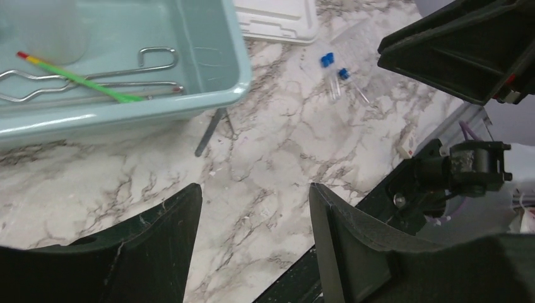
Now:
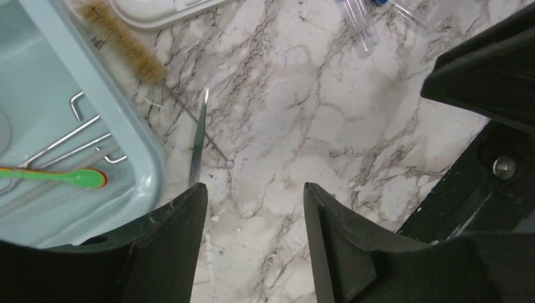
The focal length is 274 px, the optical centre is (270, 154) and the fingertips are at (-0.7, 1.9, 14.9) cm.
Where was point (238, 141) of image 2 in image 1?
[244, 124]
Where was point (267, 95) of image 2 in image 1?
[270, 102]
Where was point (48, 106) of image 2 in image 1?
[122, 47]
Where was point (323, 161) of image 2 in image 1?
[295, 159]
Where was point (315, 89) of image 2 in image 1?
[300, 110]
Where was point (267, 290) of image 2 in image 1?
[235, 246]
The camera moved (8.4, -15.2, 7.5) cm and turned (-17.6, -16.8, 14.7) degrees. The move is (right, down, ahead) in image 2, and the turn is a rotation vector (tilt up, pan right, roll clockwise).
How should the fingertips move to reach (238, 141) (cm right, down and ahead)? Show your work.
In image 1: (244, 124)
Lens distortion: small
With the camera's turn undone = (244, 124) rotated by (17.6, 16.8, -14.7) degrees = (307, 30)
Disparity in y = 30 - 141 = -111 px
Pixels from centre = 30 - 154 = -124 px
Depth = (focal length * move down - pixels from centre * move ahead) / disparity = (274 * (-15.2) - (-124) * 7.5) / (-111) = (-4164.8 - (-930)) / (-111) = -3234.8 / (-111) = 29.1 cm
Right of the camera = (x - centre x) * depth / focal length = (238 - 270) * 29.1 / 274 = -3.4 cm
Down from the camera = (y - centre y) * depth / focal length = (141 - 154) * 29.1 / 274 = -1.4 cm
From the fingertips = (right, down, depth) - fingertips = (-3.4, -1.4, 29.1) - (-0.7, 1.9, 14.9) = (-2.7, -3.3, 14.2) cm
Between the fingers? no
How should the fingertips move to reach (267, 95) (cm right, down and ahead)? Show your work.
In image 1: (270, 102)
Lens distortion: small
With the camera's turn undone = (270, 102) rotated by (17.6, 16.8, -14.7) degrees = (330, -7)
Disparity in y = -7 - 95 = -102 px
Pixels from centre = -7 - 154 = -161 px
Depth = (focal length * move down - pixels from centre * move ahead) / disparity = (274 * (-15.2) - (-161) * 7.5) / (-102) = (-4164.8 - (-1207.5)) / (-102) = -2957.3 / (-102) = 29.0 cm
Right of the camera = (x - centre x) * depth / focal length = (267 - 270) * 29.0 / 274 = -0.3 cm
Down from the camera = (y - centre y) * depth / focal length = (95 - 154) * 29.0 / 274 = -6.2 cm
From the fingertips = (right, down, depth) - fingertips = (-0.3, -6.2, 29.0) - (-0.7, 1.9, 14.9) = (0.4, -8.1, 14.1) cm
Between the fingers? no
